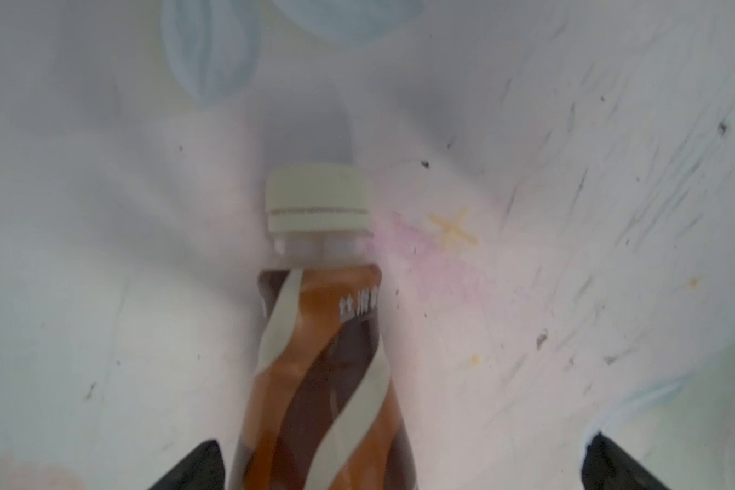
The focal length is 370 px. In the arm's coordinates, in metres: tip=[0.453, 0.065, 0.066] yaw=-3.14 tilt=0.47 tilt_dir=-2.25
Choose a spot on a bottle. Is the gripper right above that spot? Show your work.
Bottle: pixel (322, 481)
Going straight down, the gripper lands at: (388, 410)
Offset right in the image: about -0.020 m
Offset up in the image: about -0.010 m
Image right, in the arm's axes = (cos(yaw), sin(yaw)) = (cos(-3.14), sin(-3.14)) = (-1.000, -0.002)
Image up, in the arm's axes = (-sin(yaw), cos(yaw)) = (0.002, -1.000)
Move = offset right * image right + offset up * image up = -0.020 * (-1.000, -0.002) + (-0.010) * (0.002, -1.000) = (0.020, 0.010) m
New position = tip + move = (0.453, 0.065) + (0.020, 0.010) = (0.473, 0.075) m
Distance to move = sqrt(0.020^2 + 0.010^2) = 0.022 m
Lined up (within 0.02 m)? 0.022 >= 0.02, so no
